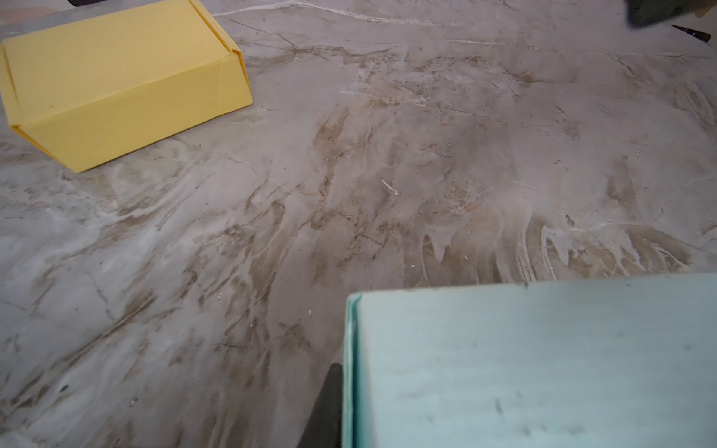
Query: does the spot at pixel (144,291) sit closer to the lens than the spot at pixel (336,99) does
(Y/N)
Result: Y.
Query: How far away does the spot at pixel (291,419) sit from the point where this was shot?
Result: 13.8 centimetres.
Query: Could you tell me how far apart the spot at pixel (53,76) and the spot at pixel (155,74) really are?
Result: 6.6 centimetres.
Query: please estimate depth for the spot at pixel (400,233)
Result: 18.9 centimetres.
